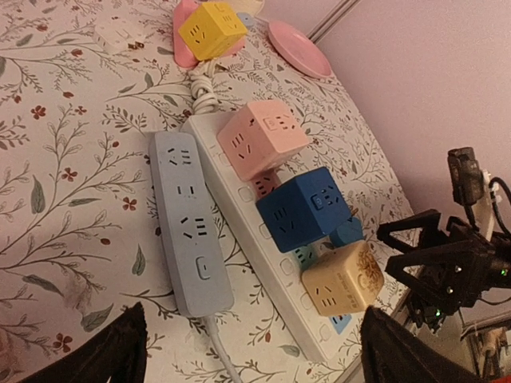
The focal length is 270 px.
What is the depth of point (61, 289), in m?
0.161
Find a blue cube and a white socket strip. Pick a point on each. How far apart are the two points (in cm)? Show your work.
Blue cube: at (306, 207), depth ≈ 23.0 cm
White socket strip: at (320, 335), depth ≈ 24.3 cm
Gap across the image ≈ 13.5 cm
Depth gap = 24.3 - 23.0 = 1.3 cm
Total distance = sqrt(gap across the image^2 + depth gap^2) = sqrt(13.5^2 + 1.3^2) = 13.6 cm
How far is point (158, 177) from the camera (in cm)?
23.1
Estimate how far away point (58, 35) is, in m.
0.249
